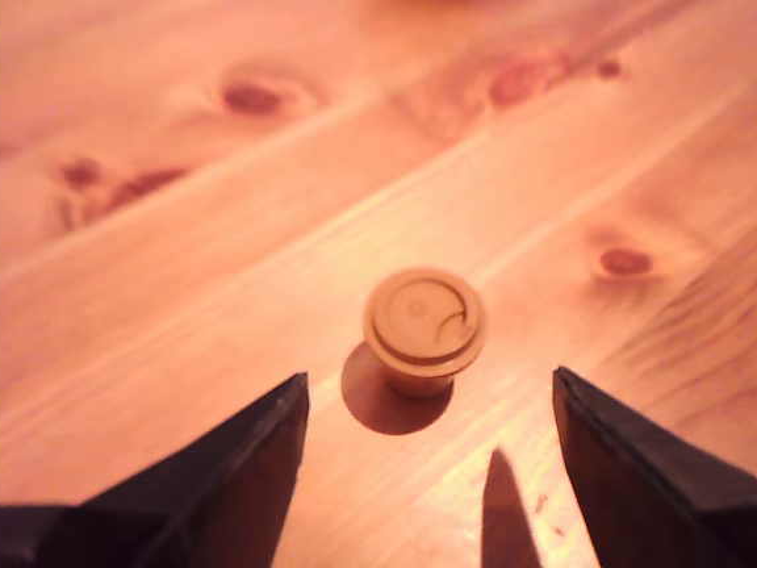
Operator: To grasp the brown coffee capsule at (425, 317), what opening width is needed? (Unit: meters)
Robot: About 0.029 meters, judging by the image.
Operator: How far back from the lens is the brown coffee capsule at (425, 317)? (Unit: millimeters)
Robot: The brown coffee capsule at (425, 317) sits about 145 millimeters away.
